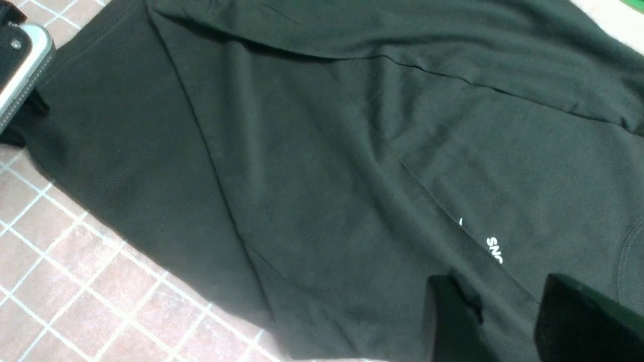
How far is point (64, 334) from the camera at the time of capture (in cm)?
36.5

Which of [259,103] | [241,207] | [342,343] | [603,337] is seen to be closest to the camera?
[603,337]

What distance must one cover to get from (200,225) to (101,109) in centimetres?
16.3

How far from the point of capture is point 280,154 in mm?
432

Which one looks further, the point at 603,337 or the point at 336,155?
the point at 336,155

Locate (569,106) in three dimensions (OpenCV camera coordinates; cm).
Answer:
(23.9, -8.4, 46.0)

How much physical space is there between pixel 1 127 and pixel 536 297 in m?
0.421

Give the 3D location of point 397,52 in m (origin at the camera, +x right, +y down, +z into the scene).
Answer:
(0.070, -0.144, 0.481)

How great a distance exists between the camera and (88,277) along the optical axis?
0.384 meters

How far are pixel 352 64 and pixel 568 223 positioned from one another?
258 mm

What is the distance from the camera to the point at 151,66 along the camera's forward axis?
47.3 centimetres

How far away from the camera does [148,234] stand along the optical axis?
1.308 ft

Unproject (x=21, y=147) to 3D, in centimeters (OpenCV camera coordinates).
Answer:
(-29.2, -4.0, 43.3)

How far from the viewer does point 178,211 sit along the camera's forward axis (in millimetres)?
407

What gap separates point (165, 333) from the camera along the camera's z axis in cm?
36.7

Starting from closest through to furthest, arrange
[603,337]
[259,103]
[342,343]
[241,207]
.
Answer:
[603,337] < [342,343] < [241,207] < [259,103]

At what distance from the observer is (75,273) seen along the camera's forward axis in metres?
0.385

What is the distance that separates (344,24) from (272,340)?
33.4 centimetres

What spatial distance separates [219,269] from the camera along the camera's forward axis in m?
0.387

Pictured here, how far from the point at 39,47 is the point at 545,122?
0.435 meters

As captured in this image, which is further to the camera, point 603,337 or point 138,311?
point 138,311

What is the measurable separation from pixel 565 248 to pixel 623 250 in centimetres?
5.1

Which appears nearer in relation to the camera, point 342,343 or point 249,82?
point 342,343
